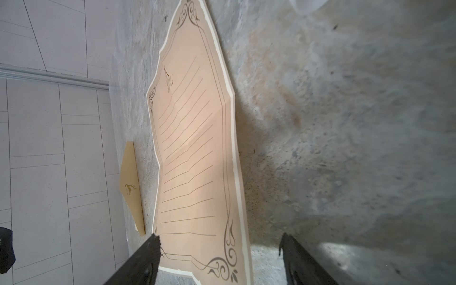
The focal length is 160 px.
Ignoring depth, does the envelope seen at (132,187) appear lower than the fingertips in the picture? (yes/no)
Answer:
No
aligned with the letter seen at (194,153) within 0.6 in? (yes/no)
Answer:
No
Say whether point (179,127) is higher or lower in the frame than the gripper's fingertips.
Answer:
Higher
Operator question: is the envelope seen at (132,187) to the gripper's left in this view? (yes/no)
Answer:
Yes
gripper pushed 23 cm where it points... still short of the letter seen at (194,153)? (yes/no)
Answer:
No
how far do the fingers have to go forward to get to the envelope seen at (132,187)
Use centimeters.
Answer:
25.6
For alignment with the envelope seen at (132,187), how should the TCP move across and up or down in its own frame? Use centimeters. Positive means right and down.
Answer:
[-21.0, 15.9]
